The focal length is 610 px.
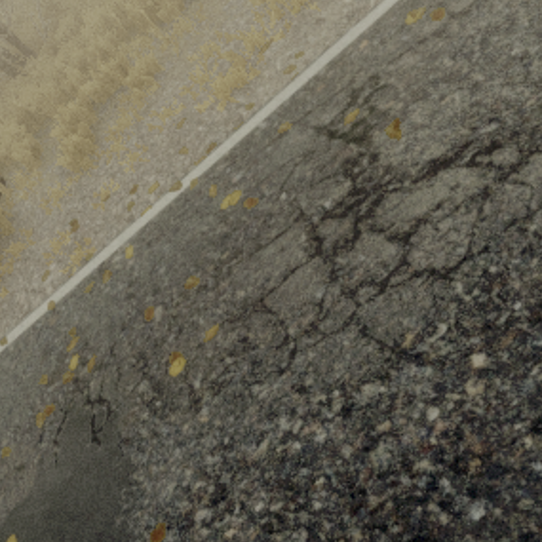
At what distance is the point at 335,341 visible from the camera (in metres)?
3.94

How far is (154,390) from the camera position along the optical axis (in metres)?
4.54

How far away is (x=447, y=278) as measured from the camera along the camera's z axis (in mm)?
3759

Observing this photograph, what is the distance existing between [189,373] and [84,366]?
1.22m

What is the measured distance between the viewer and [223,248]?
4932 mm

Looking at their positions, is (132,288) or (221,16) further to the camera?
(221,16)

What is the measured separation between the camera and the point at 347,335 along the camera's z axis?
12.9ft

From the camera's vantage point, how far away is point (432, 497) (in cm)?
322

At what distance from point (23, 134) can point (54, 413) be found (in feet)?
15.0

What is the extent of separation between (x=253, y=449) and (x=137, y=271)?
220 centimetres

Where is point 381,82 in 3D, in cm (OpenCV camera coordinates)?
(85, -150, 492)

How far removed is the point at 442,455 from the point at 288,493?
91 cm

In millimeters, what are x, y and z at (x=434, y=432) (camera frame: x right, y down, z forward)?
(838, 846, 3368)

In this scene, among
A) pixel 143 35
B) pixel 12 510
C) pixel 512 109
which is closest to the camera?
pixel 512 109

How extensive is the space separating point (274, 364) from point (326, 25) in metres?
3.58

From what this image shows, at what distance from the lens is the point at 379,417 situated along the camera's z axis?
11.7 feet

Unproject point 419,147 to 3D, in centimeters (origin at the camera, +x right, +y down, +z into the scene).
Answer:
(101, -87, 437)

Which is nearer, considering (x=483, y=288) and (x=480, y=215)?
(x=483, y=288)

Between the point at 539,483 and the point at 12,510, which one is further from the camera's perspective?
the point at 12,510

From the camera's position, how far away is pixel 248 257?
4725mm

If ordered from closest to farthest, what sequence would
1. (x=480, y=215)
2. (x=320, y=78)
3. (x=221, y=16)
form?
1. (x=480, y=215)
2. (x=320, y=78)
3. (x=221, y=16)

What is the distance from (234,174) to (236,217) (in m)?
0.53

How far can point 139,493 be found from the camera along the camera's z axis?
415 centimetres
